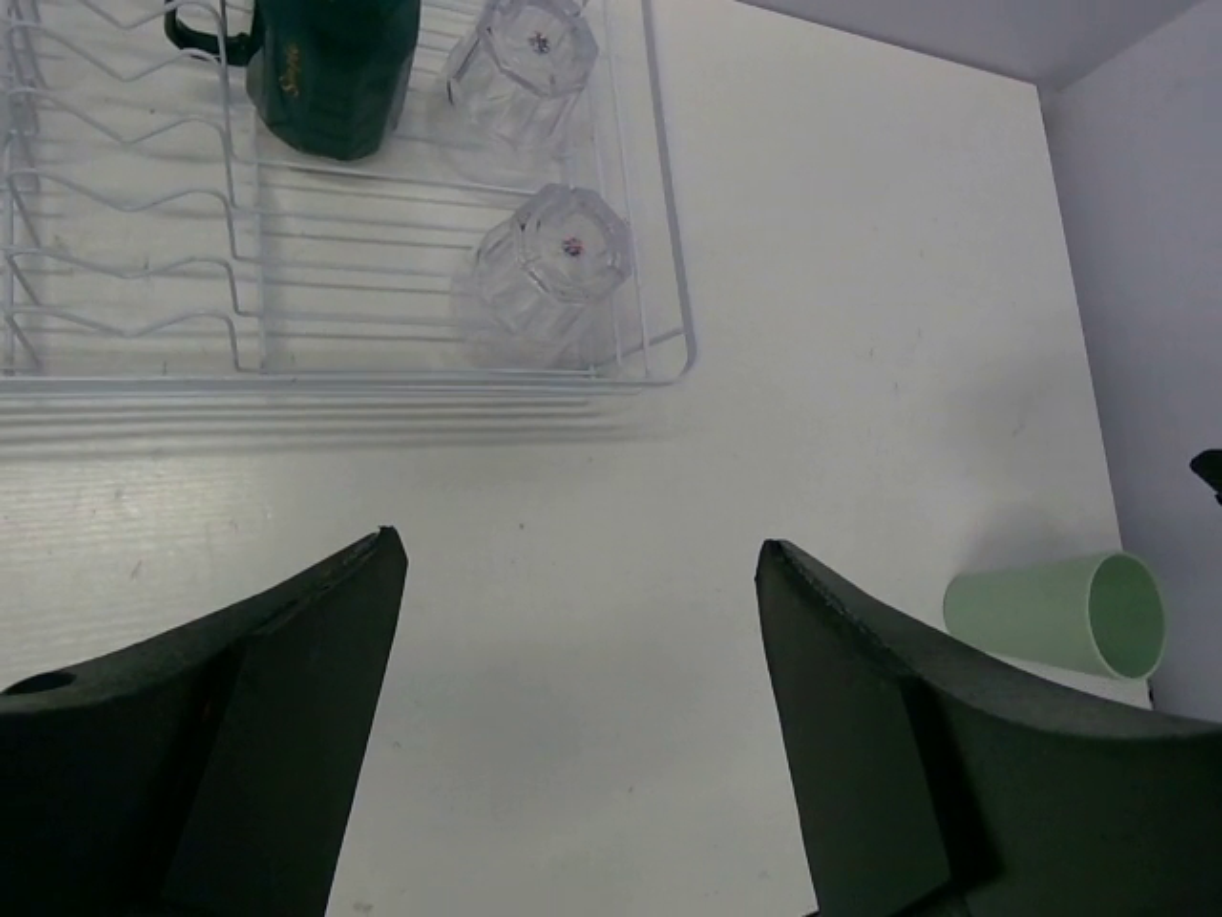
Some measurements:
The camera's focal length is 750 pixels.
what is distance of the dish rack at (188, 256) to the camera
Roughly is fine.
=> Close to 16 in.
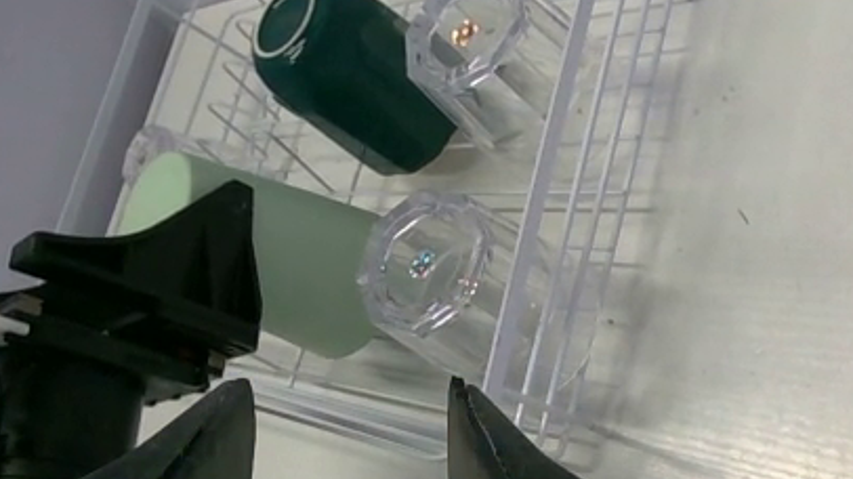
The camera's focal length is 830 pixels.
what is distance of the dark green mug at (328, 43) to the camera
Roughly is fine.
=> Close to 17 in.
